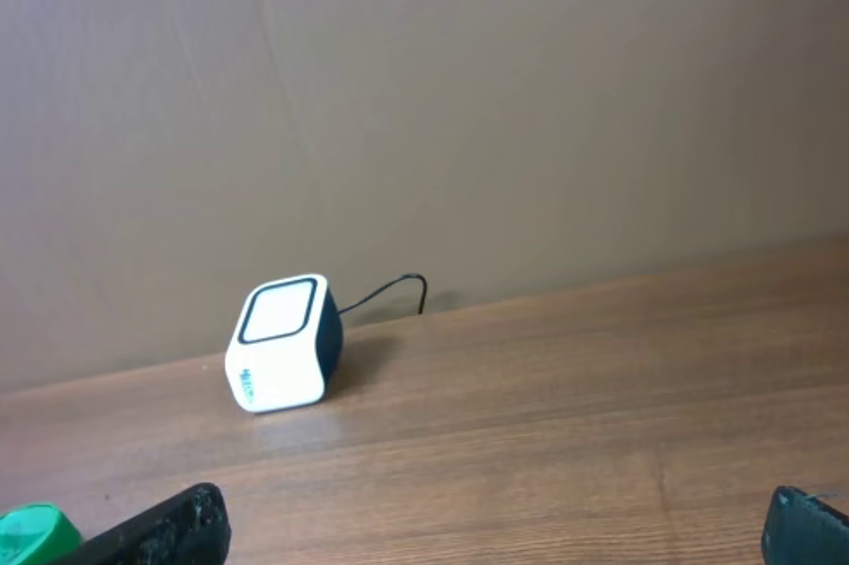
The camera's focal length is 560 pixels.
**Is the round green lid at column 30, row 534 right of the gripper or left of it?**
left

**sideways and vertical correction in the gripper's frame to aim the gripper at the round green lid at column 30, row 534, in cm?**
left: 24.9 and down: 16.1

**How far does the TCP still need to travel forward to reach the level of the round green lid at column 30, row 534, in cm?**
14.3

